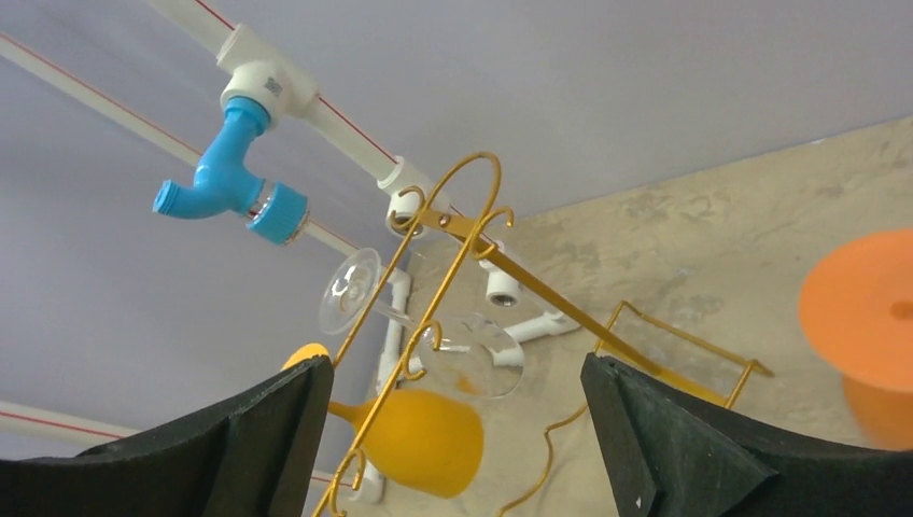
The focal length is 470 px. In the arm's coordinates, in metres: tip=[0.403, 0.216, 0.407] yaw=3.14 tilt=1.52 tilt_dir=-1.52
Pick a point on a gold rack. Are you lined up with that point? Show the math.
Gold rack: at (458, 225)
Spot straight below the gripper: below the image
Error right in the image ≈ -0.059 m
Error up in the image ≈ 0.136 m
Image right, in the arm's axes = (cos(yaw), sin(yaw)) = (cos(3.14), sin(3.14)) = (-1.000, 0.002)
Image up, in the arm's axes = (-sin(yaw), cos(yaw)) = (-0.002, -1.000)
Move = error right * image right + error up * image up = -0.059 * (-1.000, 0.002) + 0.136 * (-0.002, -1.000) = (0.059, -0.136) m
Goal = tip + move = (0.403, 0.216) + (0.059, -0.136) = (0.462, 0.080) m
Length of the move = sqrt(0.059^2 + (-0.136)^2) = 0.148 m
Lined up (within 0.02 m)? 0.148 >= 0.02, so no
